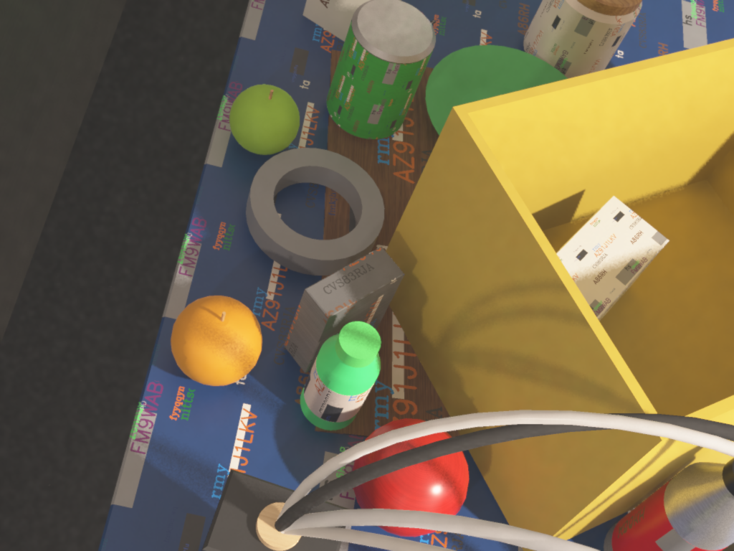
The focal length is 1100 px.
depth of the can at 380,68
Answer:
Depth: 92.2 cm.
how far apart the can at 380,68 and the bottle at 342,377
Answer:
About 28.6 cm apart.
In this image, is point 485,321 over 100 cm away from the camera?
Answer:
no
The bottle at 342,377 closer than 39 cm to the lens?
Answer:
no
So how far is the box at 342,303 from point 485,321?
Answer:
I get 10.3 cm.
